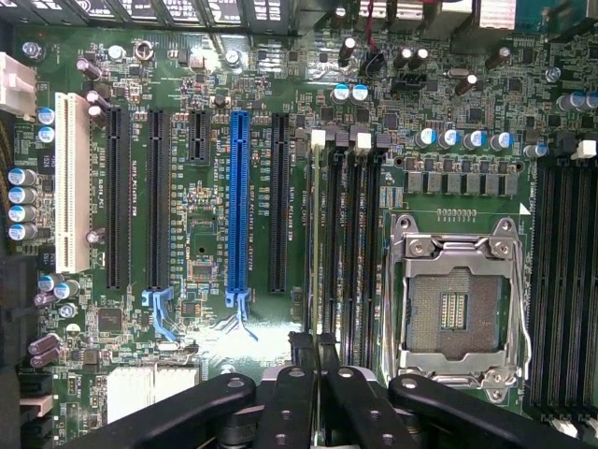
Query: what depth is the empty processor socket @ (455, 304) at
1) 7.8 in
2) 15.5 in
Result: 1
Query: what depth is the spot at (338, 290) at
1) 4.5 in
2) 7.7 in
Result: 2
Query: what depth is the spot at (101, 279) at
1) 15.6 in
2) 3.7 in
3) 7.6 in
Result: 3
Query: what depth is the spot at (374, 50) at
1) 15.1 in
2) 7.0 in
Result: 2
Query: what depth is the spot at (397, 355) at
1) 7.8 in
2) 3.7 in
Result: 1
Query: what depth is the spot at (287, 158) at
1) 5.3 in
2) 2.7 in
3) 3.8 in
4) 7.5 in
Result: 4
